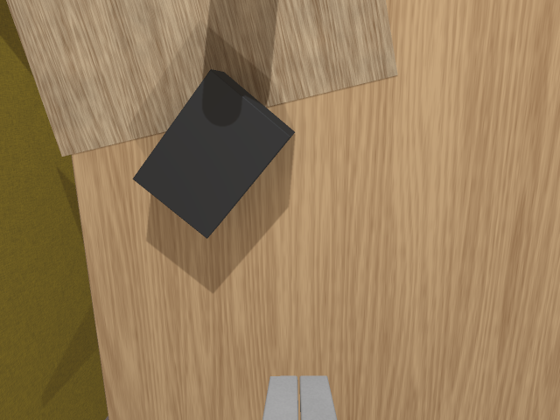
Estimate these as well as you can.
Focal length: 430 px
Side offset from my fingertips to the box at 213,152 in centimetres?
7.2 cm left

Approach-axis distance from fingertips to the box, please. I need it in centimetres.
25.2 cm

find the forward offset of the spot at 385,387 from the fingertips along the tool axis
I need it in centimetres.
27.6 cm

Given the gripper's current pointing direction, how far ahead of the fingertips is the spot at 309,366 in centimetres?
28.4 cm

how far in front of the tool tip is the spot at 152,133, along the approach
I need it in centimetres.
30.7 cm

you need to point at the box - up or down in your camera picture?
Up

Must the jaws be moved left so they line up with the spot at 152,133? Yes or no?
Yes

how far sideways is the spot at 385,387 from the tool tip
I need it in centimetres.
10.4 cm right

